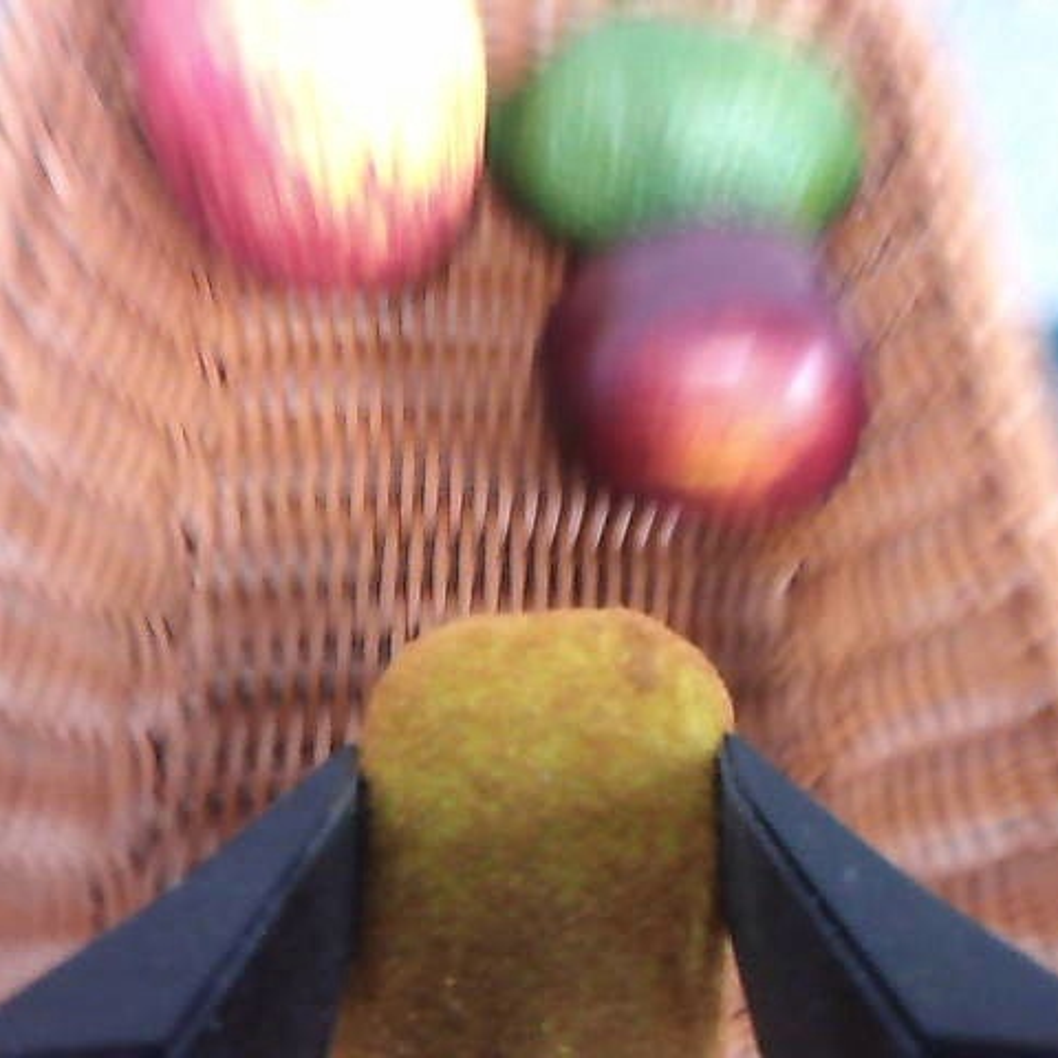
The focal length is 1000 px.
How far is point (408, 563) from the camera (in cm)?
21.1
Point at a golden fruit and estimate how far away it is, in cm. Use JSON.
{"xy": [545, 827], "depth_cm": 10.2}
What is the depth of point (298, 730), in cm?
19.4
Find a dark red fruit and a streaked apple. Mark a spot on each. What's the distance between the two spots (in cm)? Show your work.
Dark red fruit: at (708, 369), depth: about 17.5 cm
Streaked apple: at (314, 122), depth: about 18.2 cm
Offset across the image: about 8.4 cm
Depth offset = 18.2 - 17.5 = 0.7 cm
Total distance = sqrt(offset across the image^2 + depth offset^2) = sqrt(8.4^2 + 0.7^2) = 8.4 cm
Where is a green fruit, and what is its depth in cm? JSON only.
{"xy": [679, 122], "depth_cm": 20.1}
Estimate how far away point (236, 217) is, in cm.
19.4
